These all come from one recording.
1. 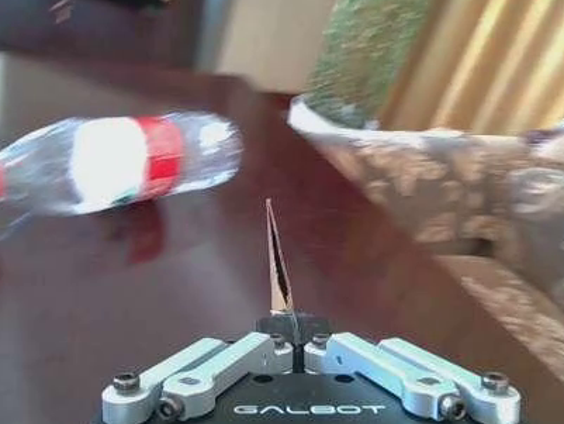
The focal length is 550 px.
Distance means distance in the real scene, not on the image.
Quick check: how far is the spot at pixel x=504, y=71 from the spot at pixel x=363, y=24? 2.3 feet.
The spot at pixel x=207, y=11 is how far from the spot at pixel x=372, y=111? 3.2 feet.
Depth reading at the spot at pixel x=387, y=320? 1.3 feet.
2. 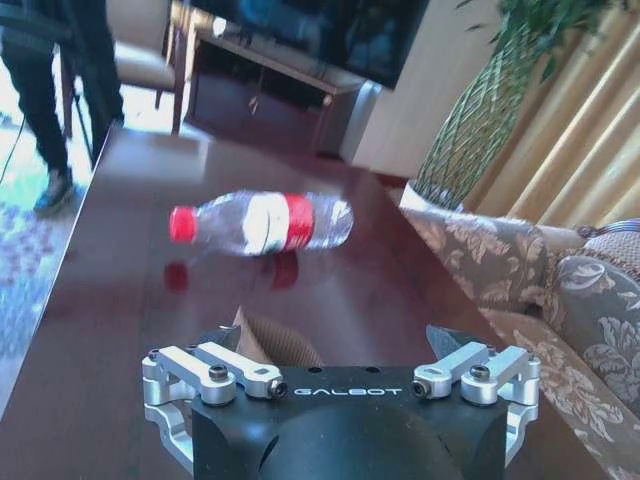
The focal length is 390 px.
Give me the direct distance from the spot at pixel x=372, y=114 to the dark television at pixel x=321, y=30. 2.1 feet.
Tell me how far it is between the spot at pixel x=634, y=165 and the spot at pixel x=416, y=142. 4.3 feet.
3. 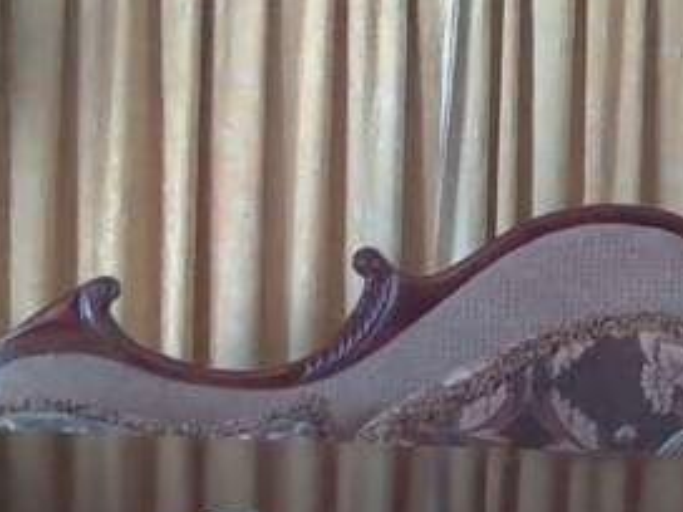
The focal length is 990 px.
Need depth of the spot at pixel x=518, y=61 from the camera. 8.4 feet.
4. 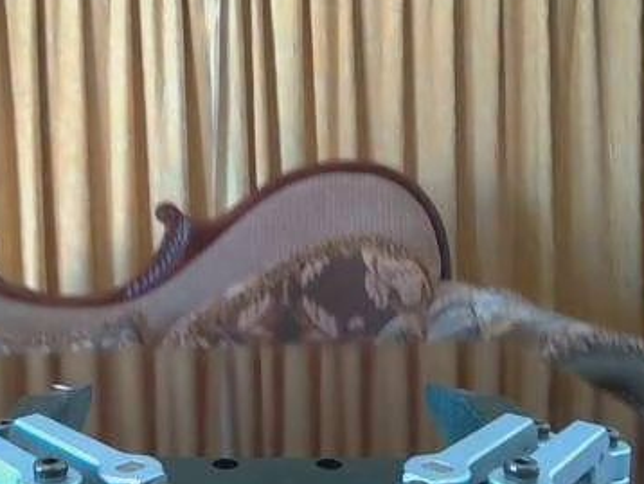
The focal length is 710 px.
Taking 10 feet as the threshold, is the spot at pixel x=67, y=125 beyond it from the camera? Nope.
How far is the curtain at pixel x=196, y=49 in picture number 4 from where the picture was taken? 8.2 feet.
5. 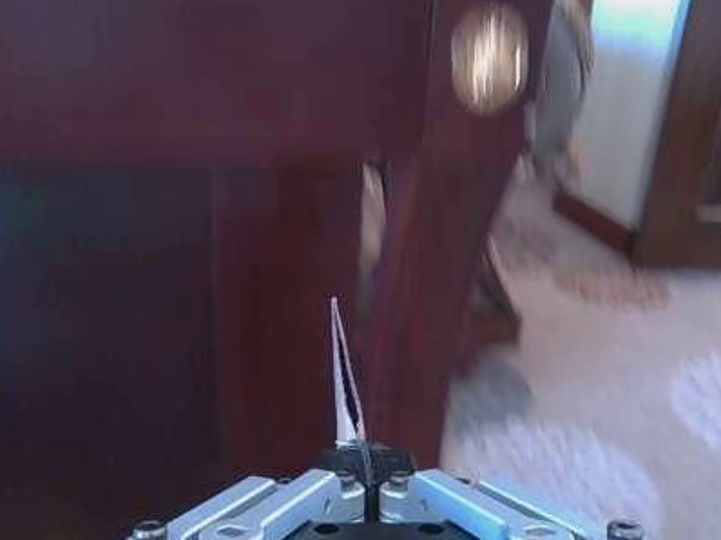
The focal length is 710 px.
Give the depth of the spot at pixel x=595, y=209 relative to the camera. 7.2 feet.
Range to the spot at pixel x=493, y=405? 4.4 feet.
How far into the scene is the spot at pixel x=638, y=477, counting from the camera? 3.8 feet.
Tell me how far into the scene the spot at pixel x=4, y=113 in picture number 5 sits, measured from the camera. 1.2 feet.
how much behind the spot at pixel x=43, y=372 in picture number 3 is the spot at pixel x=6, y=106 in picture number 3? 2.1 feet.
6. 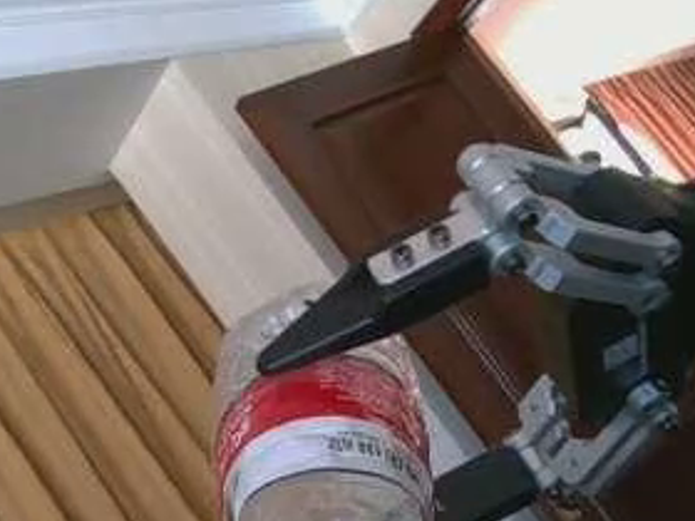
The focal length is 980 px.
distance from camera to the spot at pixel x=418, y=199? 8.0 feet.
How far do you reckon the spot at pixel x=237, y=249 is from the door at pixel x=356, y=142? 1.3 feet.
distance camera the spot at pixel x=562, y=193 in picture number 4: 8.9 feet.
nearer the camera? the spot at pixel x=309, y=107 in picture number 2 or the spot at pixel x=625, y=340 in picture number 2 The spot at pixel x=625, y=340 in picture number 2.
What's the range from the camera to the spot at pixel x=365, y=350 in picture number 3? 6.7 feet.
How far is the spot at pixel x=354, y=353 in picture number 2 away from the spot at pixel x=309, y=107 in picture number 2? 6.8 feet.
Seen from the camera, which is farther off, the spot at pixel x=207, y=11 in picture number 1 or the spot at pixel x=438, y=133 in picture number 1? The spot at pixel x=207, y=11 in picture number 1.
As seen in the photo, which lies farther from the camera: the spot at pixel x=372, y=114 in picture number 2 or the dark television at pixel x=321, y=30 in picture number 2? The spot at pixel x=372, y=114 in picture number 2.
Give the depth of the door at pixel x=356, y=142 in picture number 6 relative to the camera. 8.1 feet.
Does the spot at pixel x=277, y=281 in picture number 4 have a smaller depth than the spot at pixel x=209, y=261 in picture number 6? Yep.
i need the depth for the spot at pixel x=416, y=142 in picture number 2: 9.2 feet.
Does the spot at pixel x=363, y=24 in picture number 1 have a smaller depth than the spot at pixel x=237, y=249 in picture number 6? Yep.
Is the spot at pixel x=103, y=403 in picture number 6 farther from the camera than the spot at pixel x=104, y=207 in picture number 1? Yep.
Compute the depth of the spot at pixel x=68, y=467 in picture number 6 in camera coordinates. 8.5 feet.
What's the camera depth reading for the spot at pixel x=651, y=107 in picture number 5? 6.3 feet.
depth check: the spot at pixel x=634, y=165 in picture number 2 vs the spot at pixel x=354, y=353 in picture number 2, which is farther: The spot at pixel x=634, y=165 in picture number 2.
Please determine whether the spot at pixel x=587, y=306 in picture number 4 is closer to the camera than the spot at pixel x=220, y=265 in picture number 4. Nope.
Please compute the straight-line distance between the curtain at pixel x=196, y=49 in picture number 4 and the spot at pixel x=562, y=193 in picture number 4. 4.7 feet.
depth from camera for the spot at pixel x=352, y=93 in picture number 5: 1.3 feet.
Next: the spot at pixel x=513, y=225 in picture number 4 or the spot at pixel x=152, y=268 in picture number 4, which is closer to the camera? The spot at pixel x=152, y=268 in picture number 4.
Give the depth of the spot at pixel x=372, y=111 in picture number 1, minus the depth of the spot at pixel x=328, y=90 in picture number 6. -1.3 feet.
